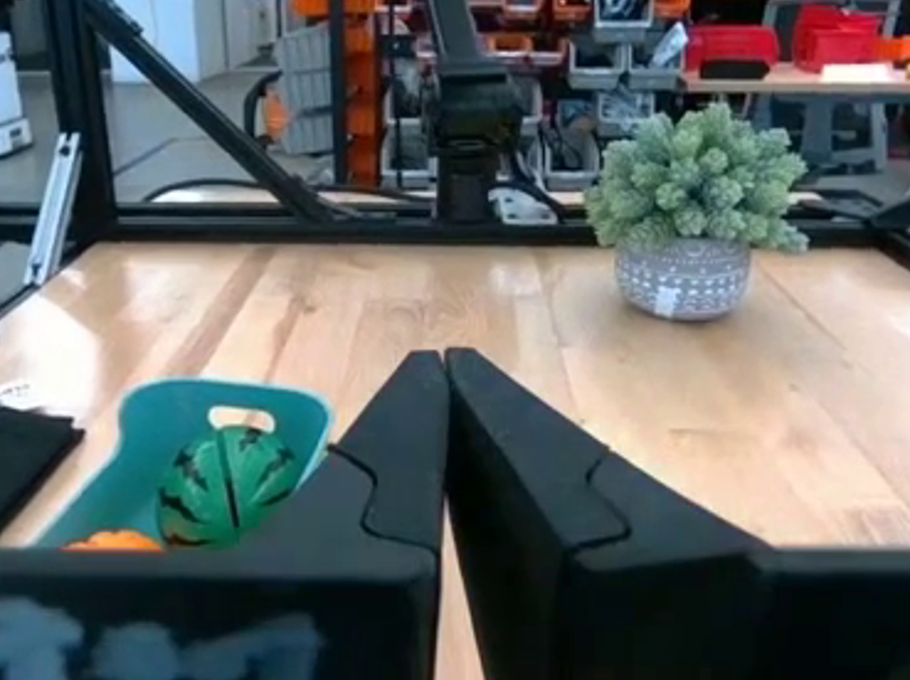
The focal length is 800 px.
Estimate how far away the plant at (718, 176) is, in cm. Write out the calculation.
Real span ≈ 12.5 cm
Edges: (603, 174), (798, 178)
Apparent span = √((798 − 603)² + (178 − 174)²) = 195 px
Distance = focal length × real span / apparent span = 800 × 12.5 / 195 = 51.3 cm
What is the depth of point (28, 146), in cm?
409.6
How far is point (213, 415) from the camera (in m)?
0.385
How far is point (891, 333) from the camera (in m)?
0.530
